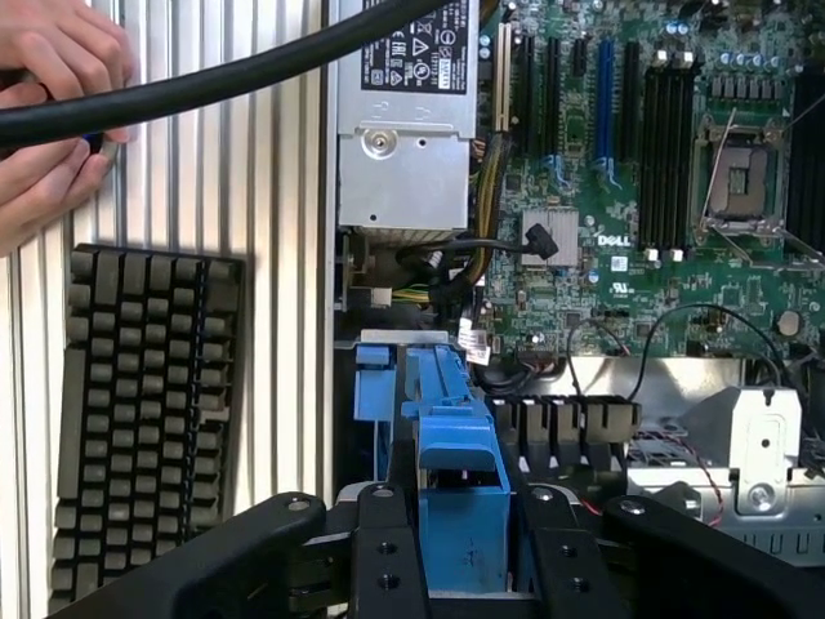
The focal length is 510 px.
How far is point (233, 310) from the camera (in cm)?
38.9
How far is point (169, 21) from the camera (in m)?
0.392
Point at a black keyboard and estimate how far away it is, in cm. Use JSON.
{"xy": [152, 323], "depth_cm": 37.7}
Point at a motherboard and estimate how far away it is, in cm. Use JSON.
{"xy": [668, 119], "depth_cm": 39.8}
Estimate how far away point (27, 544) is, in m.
0.417
